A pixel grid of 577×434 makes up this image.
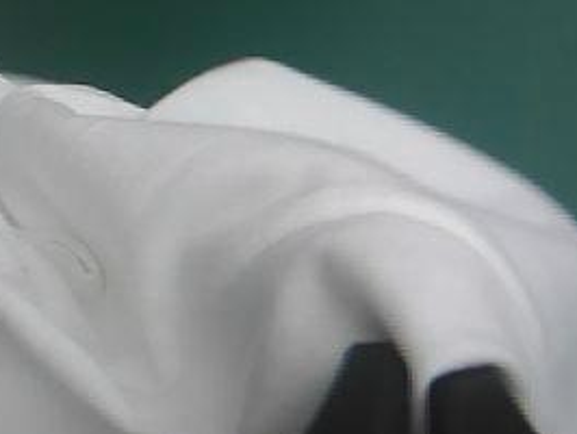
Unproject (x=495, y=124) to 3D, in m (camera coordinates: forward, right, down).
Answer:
(0.432, 0.085, -0.038)

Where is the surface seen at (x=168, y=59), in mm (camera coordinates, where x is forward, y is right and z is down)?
(445, -49, -65)

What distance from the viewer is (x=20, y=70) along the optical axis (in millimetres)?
443

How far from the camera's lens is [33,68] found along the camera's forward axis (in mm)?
444

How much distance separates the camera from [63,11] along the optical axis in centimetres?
45.5

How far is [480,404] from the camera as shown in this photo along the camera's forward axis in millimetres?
101

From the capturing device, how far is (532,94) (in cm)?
43.8

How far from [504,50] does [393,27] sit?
1.91 inches

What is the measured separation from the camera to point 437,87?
43.9 cm

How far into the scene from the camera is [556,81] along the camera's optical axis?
0.441m

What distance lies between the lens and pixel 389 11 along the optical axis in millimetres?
455

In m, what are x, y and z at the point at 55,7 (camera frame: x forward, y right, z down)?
(0.456, -0.097, -0.088)

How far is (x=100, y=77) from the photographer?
442mm
